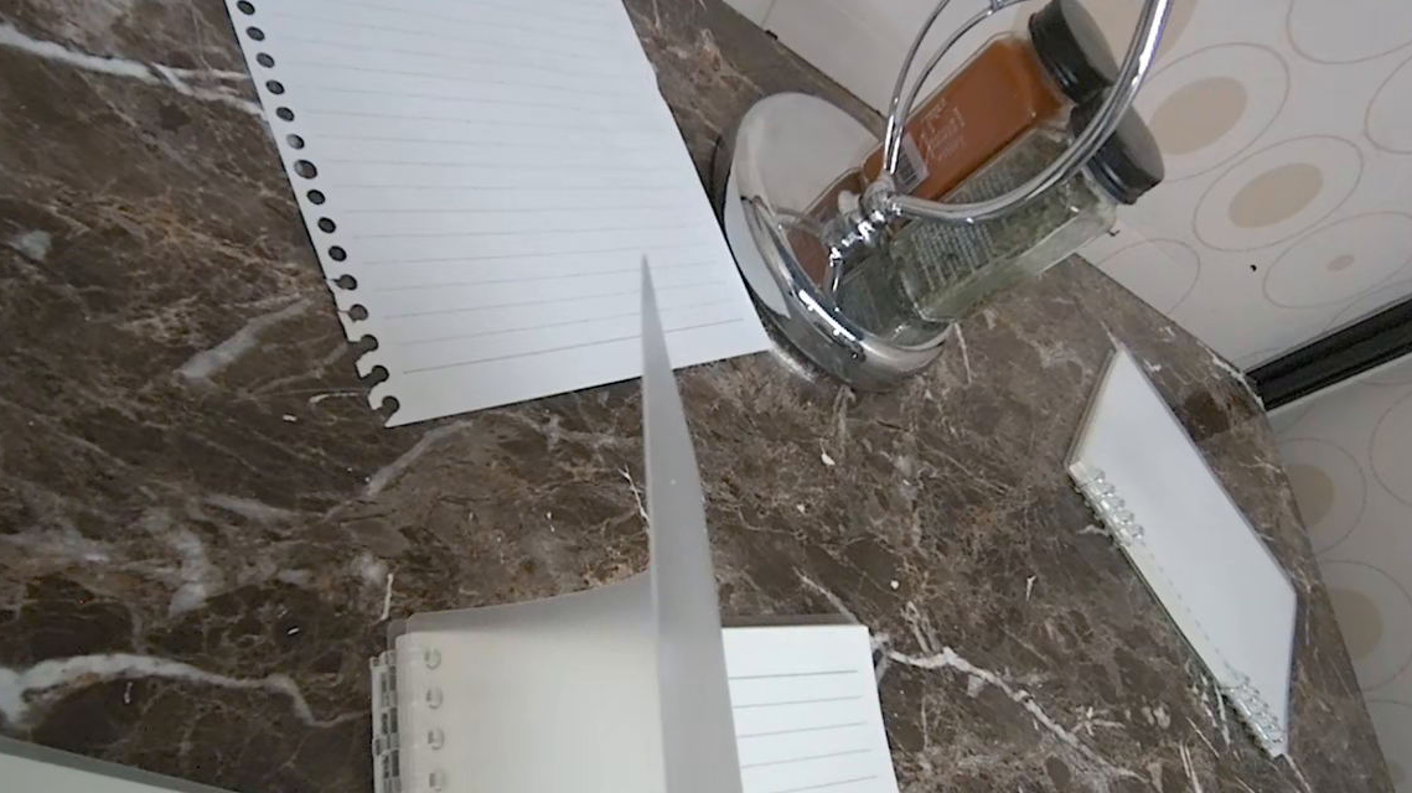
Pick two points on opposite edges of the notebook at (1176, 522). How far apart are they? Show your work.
Real span ≈ 21.5 cm
Edge pixels: (1092, 402), (1289, 684)
Apparent span = √((1289 − 1092)² + (684 − 402)²) = 344 px
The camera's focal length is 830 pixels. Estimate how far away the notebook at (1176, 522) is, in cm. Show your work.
Distance = focal length × real span / apparent span = 830 × 21.5 / 344 = 51.9 cm
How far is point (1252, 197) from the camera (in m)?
0.609
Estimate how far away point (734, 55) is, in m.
0.427
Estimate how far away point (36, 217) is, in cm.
20.9
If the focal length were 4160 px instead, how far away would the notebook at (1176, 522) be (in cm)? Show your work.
Distance = focal length × real span / apparent span = 4160 × 21.5 / 344 = 260.0 cm
